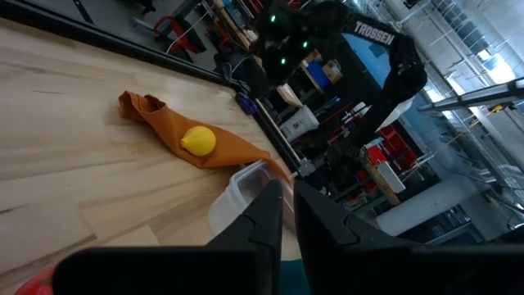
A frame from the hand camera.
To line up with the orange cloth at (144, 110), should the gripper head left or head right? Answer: left
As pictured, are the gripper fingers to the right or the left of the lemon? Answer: right
